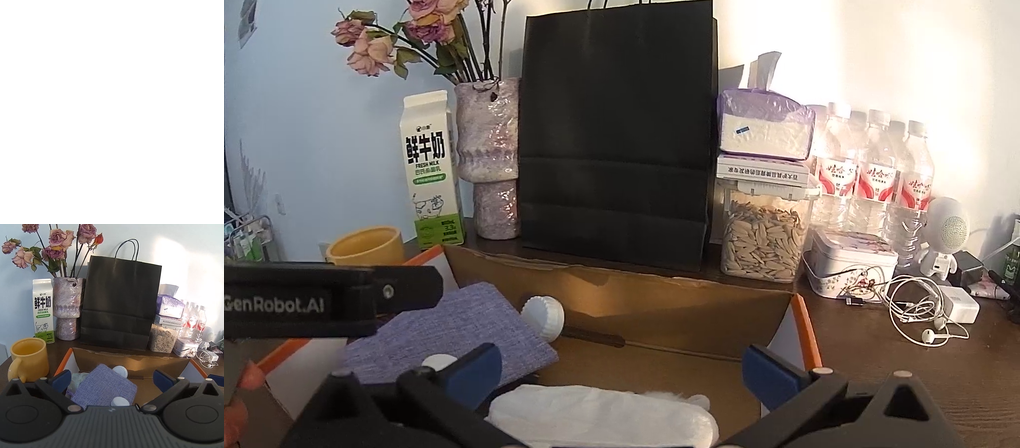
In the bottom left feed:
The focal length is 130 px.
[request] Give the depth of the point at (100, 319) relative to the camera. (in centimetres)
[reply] approximately 45.1cm
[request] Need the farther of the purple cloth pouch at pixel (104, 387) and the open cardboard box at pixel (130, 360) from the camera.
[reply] the open cardboard box
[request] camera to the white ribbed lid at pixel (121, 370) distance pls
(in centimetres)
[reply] approximately 28.8cm
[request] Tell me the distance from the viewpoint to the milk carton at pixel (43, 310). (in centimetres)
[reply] approximately 38.3cm
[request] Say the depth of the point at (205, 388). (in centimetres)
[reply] approximately 6.8cm
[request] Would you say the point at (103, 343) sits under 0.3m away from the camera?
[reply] no
